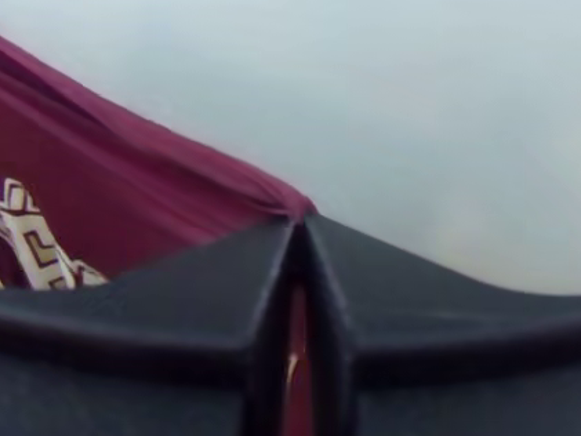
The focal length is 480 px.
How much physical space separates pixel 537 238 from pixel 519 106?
0.174 m

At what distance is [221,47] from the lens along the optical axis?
56.2 cm

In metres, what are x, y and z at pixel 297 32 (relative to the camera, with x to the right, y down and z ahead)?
(0.007, -0.208, 0.505)

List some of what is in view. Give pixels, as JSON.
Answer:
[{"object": "t-shirt", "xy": [68, 152]}]

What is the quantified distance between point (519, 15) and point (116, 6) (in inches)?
20.99

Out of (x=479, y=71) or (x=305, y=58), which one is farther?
(x=305, y=58)

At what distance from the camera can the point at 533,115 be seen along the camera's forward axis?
0.441 m

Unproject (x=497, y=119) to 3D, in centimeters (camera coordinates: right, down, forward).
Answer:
(22.0, -9.7, 46.3)

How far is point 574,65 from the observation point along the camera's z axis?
0.391 m

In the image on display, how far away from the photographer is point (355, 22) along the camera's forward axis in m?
0.469

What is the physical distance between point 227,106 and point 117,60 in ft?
0.668

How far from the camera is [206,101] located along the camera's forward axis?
62.6 centimetres

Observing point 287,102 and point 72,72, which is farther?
point 72,72

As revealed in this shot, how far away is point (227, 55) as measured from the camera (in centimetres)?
56.6

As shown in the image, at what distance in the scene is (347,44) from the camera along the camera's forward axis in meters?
0.488

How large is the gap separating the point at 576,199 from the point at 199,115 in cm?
50.3

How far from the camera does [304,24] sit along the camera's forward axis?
1.625ft

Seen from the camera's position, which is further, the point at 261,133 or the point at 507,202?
the point at 261,133
